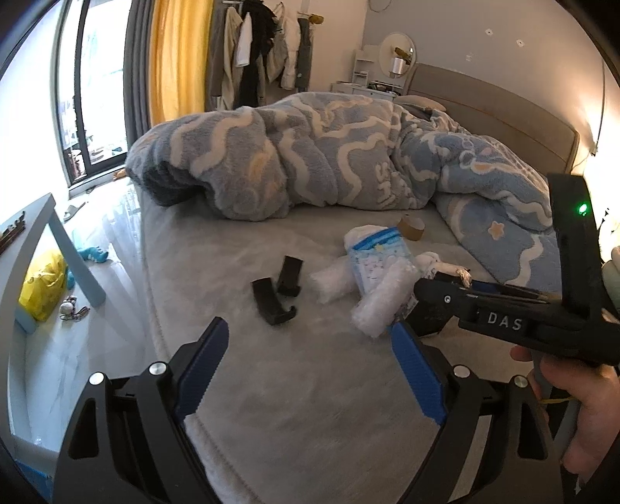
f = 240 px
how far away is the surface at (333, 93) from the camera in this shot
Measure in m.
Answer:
0.410
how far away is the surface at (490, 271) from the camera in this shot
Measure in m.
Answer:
0.298
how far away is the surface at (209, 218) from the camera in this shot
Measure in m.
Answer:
0.322
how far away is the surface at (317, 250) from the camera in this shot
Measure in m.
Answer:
0.300
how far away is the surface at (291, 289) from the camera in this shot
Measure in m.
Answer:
0.223
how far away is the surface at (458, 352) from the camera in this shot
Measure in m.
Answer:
0.190
